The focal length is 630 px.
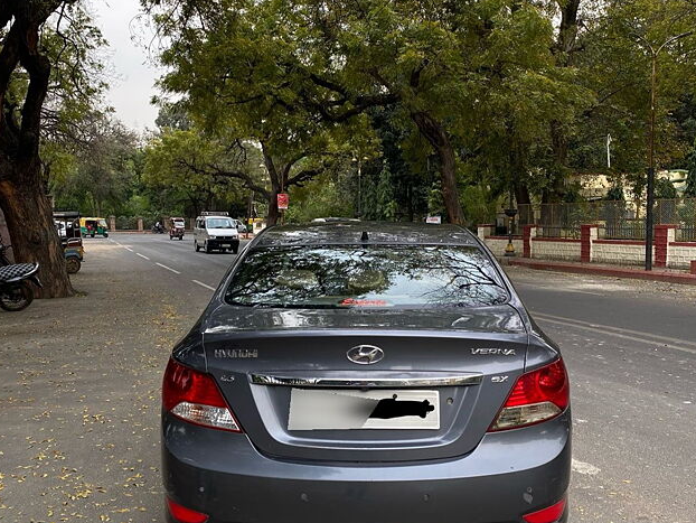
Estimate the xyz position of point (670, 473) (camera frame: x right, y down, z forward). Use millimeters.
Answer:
(2034, 1332, 3940)

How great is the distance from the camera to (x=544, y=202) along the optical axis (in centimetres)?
2789

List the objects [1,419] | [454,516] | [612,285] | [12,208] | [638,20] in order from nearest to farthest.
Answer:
[454,516], [1,419], [12,208], [612,285], [638,20]

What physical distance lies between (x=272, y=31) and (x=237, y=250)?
56.4 feet

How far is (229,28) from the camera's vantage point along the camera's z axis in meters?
16.5

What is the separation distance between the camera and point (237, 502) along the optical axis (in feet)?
7.46

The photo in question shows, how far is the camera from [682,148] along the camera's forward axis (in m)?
31.9

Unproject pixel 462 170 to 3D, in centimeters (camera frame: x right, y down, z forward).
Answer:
(611, -483, 3332)

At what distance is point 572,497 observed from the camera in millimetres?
3579

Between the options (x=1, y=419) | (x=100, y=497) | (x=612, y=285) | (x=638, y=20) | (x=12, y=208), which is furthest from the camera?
(x=638, y=20)

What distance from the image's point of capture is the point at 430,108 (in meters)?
18.3

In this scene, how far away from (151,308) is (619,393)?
8.85m

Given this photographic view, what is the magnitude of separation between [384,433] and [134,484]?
2.24m

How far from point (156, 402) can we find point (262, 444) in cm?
358

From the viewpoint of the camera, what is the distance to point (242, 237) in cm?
5366

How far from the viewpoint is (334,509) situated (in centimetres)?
222

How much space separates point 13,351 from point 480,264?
700 centimetres

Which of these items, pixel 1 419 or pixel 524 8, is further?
pixel 524 8

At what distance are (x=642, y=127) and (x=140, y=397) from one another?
2605 cm

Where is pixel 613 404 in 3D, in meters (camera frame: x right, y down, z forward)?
(2.28, 1.23, 5.37)

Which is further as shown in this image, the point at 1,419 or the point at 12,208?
the point at 12,208

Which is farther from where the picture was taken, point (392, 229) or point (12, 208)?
point (12, 208)

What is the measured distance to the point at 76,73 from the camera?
17.0m
